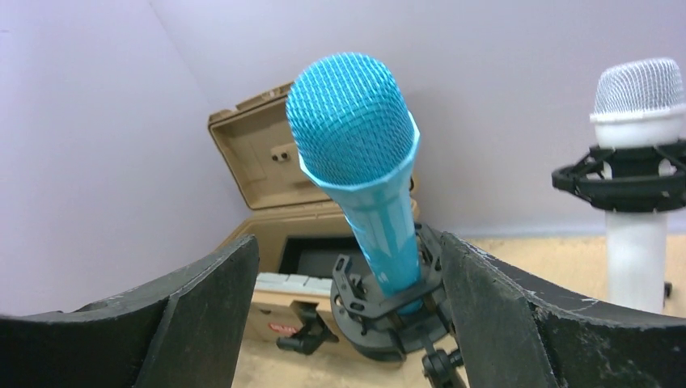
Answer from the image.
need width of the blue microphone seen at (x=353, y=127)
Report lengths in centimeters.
3.9 centimeters
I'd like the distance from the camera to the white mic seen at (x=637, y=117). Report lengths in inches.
8.3 inches
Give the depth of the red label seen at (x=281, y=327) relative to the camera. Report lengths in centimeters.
61.7 centimeters
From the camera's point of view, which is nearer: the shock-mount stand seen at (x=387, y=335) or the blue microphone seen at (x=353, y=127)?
the blue microphone
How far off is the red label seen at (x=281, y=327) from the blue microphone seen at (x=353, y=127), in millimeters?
572 millimeters
